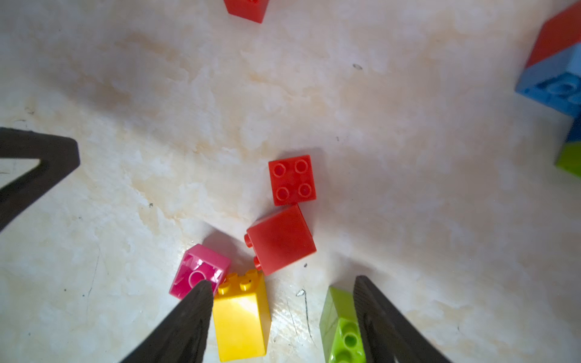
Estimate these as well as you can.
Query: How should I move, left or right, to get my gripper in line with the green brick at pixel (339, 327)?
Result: Right
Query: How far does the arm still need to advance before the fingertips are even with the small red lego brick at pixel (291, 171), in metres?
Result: 0.073 metres
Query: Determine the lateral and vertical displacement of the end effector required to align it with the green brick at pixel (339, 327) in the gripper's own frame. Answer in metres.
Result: Right: 0.035 metres, down: 0.047 metres
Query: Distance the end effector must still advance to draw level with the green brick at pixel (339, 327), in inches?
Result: 0.4 inches
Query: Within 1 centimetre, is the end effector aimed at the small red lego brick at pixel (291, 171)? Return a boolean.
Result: False
